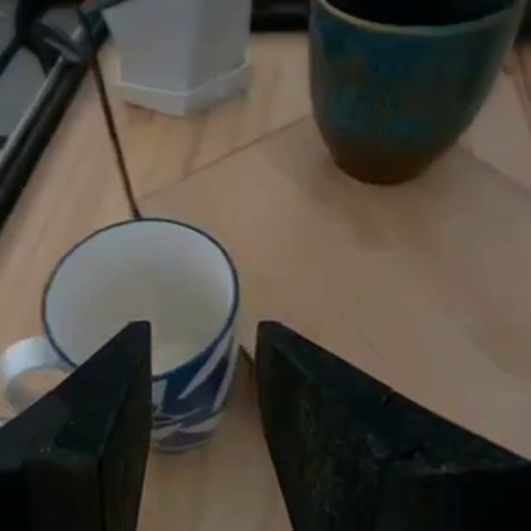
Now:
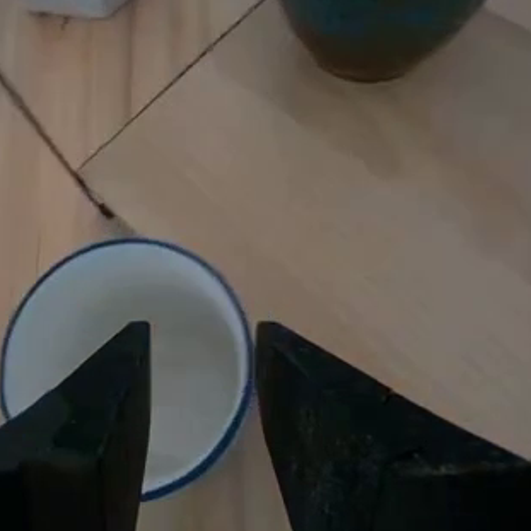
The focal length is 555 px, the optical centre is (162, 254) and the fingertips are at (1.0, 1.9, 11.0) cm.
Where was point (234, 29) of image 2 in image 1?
[280, 132]
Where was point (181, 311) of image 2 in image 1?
[186, 297]
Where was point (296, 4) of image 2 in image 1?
[324, 107]
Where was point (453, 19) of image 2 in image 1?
[438, 139]
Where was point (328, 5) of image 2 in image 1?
[342, 106]
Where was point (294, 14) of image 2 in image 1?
[319, 114]
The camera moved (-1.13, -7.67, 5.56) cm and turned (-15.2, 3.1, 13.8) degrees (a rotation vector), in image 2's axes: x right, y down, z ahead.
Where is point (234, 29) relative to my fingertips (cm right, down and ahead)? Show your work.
In image 1: (280, 132)
Lens distortion: small
Corrected for the turn = (280, 132) rotated by (15.2, -3.1, -13.8) degrees = (206, -57)
Shift in y = -57 - 29 = -86 px
Pixels from centre = -57 - 254 = -311 px
Depth = (focal length · move down - pixels from centre · move ahead) / shift = (555 · (-7.67) - (-311) · 5.56) / (-86) = (-4256.85 - (-1729.16)) / (-86) = -2527.69 / (-86) = 29.4 cm
Right of the camera = (x - centre x) · depth / focal length = (234 - 162) · 29.4 / 555 = 3.8 cm
Down from the camera = (y - centre y) · depth / focal length = (29 - 254) · 29.4 / 555 = -11.9 cm
Offset = (right, down, depth) - fingertips = (3.8, -11.9, 29.4) - (1.0, 1.9, 11.0) = (2.8, -13.8, 18.4) cm
Is that point where the fingertips would close? no
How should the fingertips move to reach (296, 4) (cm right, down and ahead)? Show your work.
In image 1: (324, 107)
Lens distortion: small
Corrected for the turn = (324, 107) rotated by (15.2, -3.1, -13.8) degrees = (247, -99)
Shift in y = -99 - 4 = -103 px
Pixels from centre = -99 - 254 = -353 px
Depth = (focal length · move down - pixels from centre · move ahead) / shift = (555 · (-7.67) - (-353) · 5.56) / (-103) = (-4256.85 - (-1962.68)) / (-103) = -2294.17 / (-103) = 22.3 cm
Right of the camera ≈ 5.4 cm
Down from the camera ≈ -10.2 cm
Offset = (right, down, depth) - fingertips = (5.4, -10.2, 22.3) - (1.0, 1.9, 11.0) = (4.4, -12.1, 11.3) cm
Is that point where the fingertips would close? no
